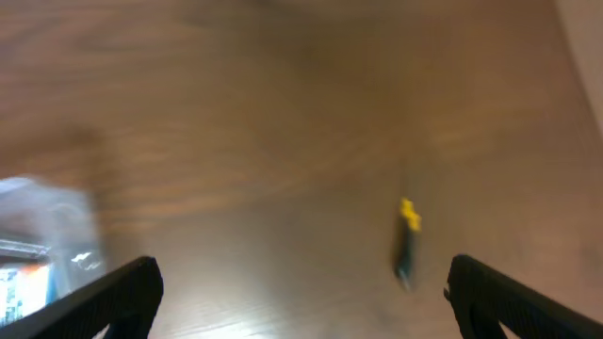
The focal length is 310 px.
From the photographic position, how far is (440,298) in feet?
1.33

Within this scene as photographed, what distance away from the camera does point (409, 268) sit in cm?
40.5

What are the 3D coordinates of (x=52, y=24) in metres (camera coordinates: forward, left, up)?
(0.389, 0.316, 0.185)

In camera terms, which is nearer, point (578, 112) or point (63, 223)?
point (63, 223)

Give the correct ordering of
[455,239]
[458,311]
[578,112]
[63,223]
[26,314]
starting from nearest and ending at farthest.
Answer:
[458,311] < [26,314] < [63,223] < [455,239] < [578,112]

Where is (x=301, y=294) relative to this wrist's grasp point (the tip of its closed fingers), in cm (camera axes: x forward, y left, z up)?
(29.4, -0.4, -12.6)

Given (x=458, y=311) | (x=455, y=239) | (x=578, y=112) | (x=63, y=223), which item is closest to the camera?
(x=458, y=311)

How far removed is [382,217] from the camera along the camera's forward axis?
0.41 m

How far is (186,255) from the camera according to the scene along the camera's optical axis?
0.38 m

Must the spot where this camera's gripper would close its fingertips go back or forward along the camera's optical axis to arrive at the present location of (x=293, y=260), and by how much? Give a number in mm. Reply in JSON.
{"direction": "forward", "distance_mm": 297}

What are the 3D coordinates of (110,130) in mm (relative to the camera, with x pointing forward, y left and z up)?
(384, 238, 48)

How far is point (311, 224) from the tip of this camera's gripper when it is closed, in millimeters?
306

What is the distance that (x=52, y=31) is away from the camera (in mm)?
388

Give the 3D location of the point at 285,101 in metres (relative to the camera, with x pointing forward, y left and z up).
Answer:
(0.410, 0.018, 0.090)

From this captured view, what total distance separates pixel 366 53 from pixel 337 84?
0.06m

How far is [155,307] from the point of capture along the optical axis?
9.3 centimetres

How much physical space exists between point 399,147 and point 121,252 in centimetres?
38.4

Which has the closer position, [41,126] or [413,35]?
[41,126]

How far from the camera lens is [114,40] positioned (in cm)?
39.4

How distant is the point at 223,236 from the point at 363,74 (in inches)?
11.30

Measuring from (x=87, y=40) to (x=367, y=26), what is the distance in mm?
375

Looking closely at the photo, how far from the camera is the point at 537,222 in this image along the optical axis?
0.43 m

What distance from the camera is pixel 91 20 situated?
39.4cm

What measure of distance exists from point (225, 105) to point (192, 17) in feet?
0.42

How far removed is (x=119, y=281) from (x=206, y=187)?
32.5cm

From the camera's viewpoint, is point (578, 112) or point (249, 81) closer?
point (249, 81)

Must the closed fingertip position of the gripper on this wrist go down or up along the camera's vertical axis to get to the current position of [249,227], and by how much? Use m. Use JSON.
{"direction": "down", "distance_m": 0.041}
